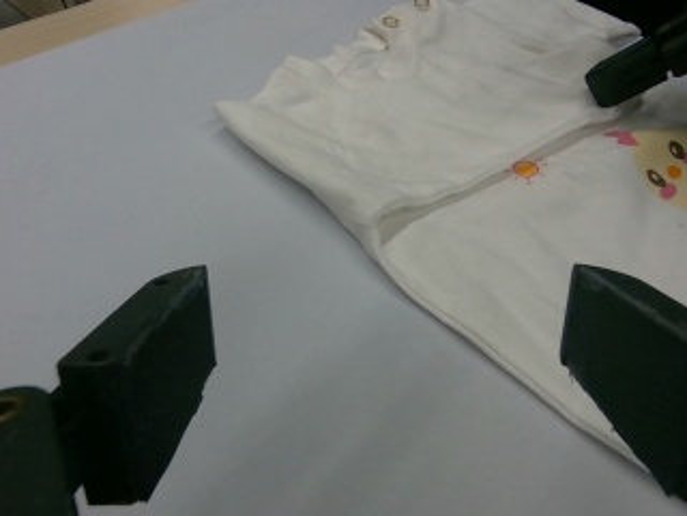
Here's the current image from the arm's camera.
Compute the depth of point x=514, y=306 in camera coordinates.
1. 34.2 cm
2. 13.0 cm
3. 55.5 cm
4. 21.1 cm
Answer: 4
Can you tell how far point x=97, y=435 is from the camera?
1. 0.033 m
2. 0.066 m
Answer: 2
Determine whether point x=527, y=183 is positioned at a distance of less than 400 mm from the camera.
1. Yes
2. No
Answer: 1
